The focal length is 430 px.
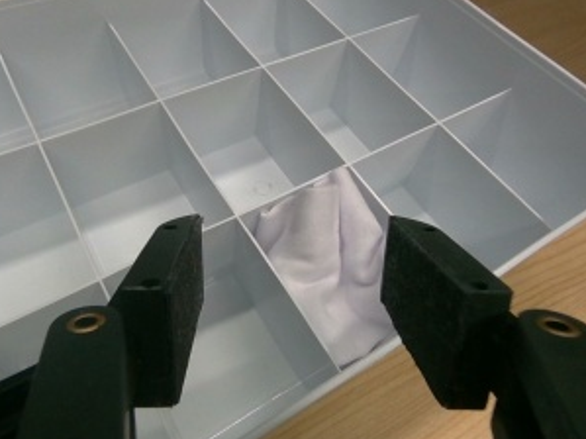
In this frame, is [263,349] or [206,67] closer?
[263,349]

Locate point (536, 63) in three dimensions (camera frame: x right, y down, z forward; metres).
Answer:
(0.134, -0.086, 0.249)

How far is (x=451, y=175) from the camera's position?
0.26 metres

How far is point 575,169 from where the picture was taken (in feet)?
0.82

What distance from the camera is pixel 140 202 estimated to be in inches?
9.64

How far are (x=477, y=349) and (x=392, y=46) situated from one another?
264 millimetres

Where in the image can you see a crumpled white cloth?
(324, 263)

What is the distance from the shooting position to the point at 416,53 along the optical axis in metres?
0.30

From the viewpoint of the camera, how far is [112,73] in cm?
26.8

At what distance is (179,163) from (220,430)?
0.14m

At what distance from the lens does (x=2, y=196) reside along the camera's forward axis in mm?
201

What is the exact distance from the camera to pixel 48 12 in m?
0.22

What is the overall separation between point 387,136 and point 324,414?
174 millimetres

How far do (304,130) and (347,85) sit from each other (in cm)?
7.3

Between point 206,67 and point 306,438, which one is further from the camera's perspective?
point 206,67

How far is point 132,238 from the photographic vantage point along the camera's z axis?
0.23 metres

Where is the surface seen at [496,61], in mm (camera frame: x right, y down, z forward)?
(120, -94, 265)
